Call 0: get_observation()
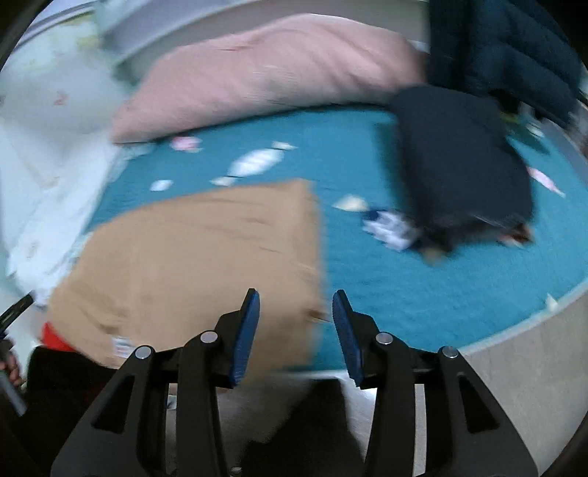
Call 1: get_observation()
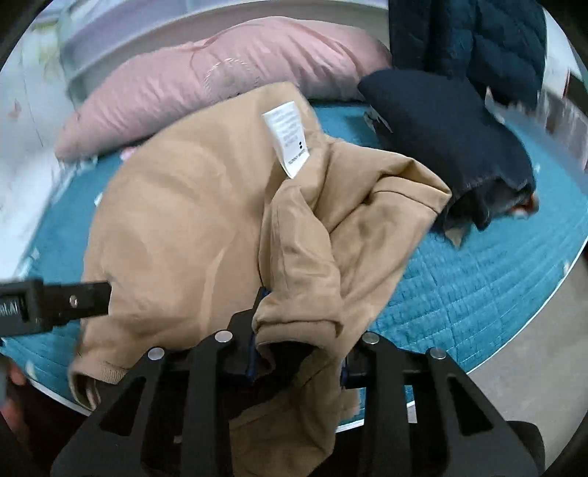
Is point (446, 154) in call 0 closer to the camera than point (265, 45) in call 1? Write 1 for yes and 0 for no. 1
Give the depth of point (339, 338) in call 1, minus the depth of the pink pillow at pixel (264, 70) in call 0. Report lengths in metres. -0.356
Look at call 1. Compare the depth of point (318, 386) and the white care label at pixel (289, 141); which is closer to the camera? point (318, 386)
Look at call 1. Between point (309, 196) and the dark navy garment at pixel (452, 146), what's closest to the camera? point (309, 196)
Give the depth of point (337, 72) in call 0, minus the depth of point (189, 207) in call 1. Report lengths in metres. 0.278
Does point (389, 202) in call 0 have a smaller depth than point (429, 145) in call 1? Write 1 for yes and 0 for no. 0
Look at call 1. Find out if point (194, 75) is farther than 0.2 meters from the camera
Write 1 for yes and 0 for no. 1
